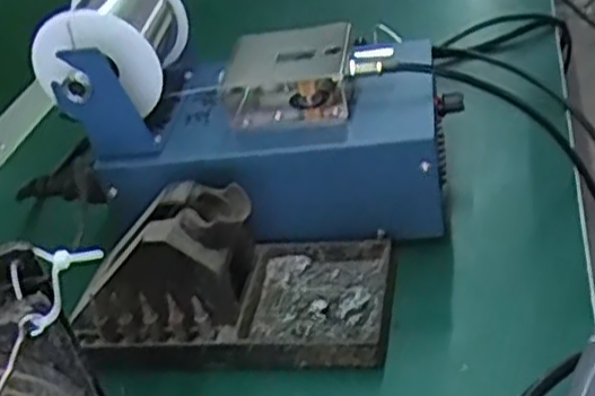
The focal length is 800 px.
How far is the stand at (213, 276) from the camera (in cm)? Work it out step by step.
Edges: (71, 313), (390, 313)
Actual size ~ 15.6 cm
Apparent size = 390 - 71 = 319 px
Depth = focal length * actual size / apparent size = 800 * 15.6 / 319 = 39.1 cm
